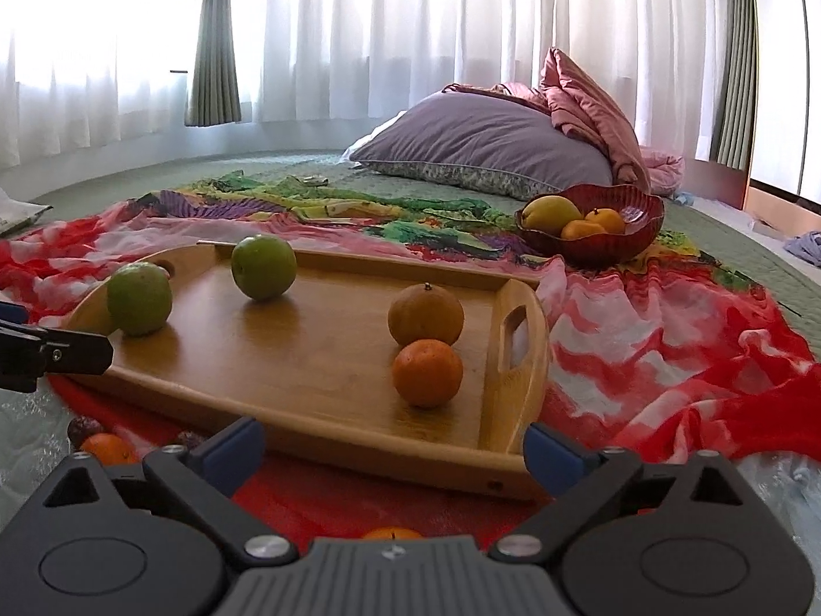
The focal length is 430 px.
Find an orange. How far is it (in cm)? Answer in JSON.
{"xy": [427, 371], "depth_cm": 23.8}
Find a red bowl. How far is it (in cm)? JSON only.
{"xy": [598, 251], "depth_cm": 48.6}
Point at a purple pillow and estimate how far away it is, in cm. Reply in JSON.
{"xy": [469, 141], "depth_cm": 95.9}
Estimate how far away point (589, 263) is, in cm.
49.9
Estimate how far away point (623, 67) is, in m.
1.328
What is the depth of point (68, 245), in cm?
51.2
